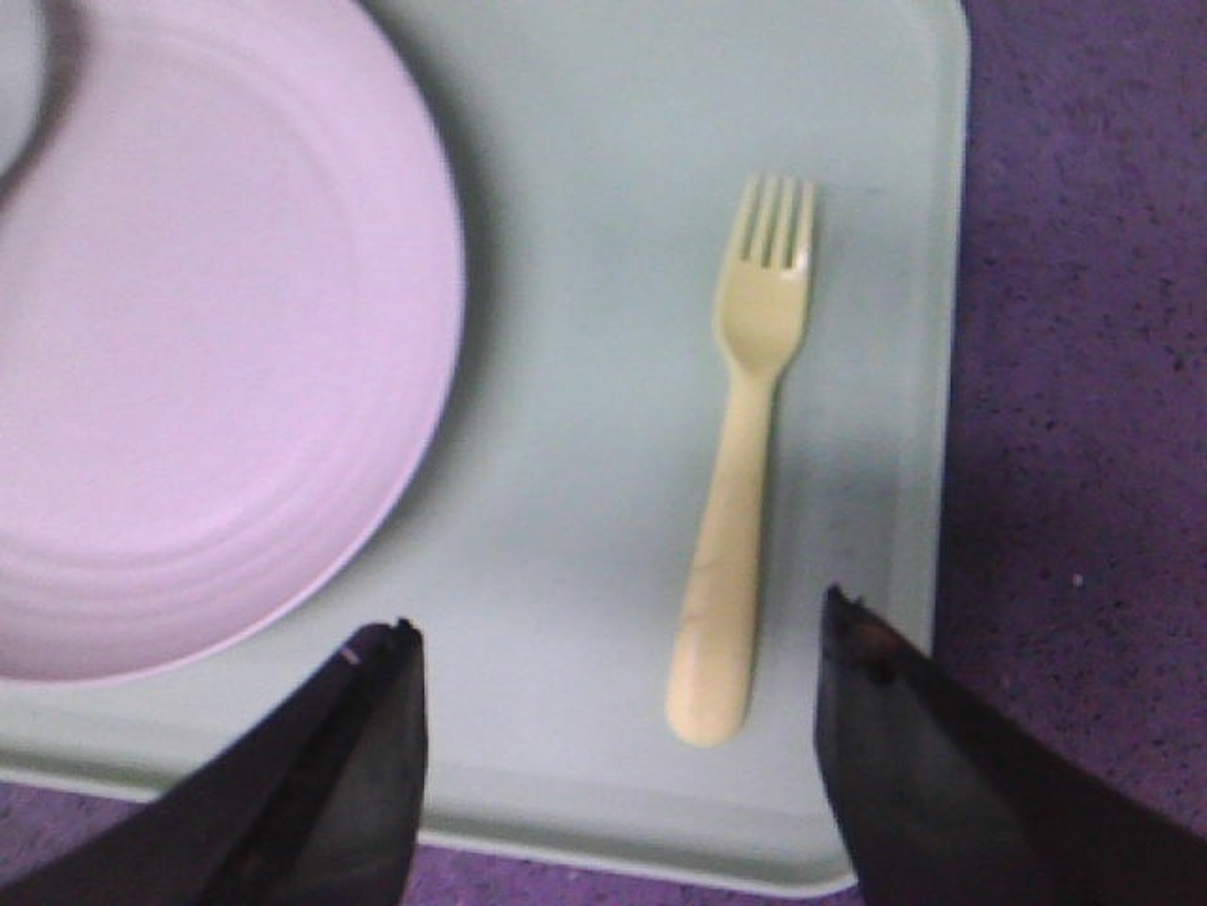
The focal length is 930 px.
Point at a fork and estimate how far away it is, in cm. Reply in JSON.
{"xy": [745, 491], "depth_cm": 26.8}
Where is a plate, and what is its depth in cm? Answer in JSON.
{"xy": [191, 340], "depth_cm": 28.6}
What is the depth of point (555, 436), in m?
0.278
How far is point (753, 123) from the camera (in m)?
0.284
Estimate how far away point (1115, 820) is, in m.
0.070
